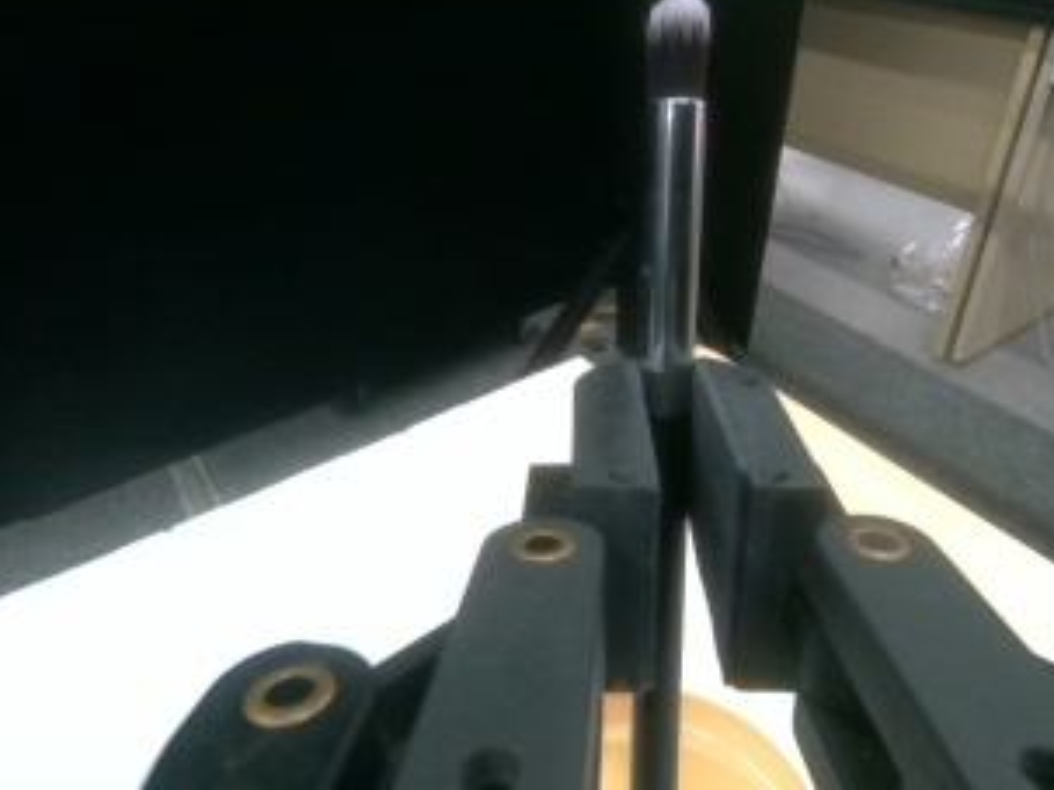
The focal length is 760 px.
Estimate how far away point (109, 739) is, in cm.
27.6
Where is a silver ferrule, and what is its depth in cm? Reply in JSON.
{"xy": [680, 113], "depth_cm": 8.2}
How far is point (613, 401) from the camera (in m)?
0.088
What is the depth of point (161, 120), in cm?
49.0
